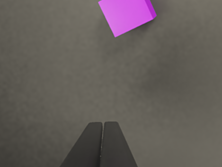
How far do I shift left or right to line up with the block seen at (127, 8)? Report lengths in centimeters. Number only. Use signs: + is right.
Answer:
1.1
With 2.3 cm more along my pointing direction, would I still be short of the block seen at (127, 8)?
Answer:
No.
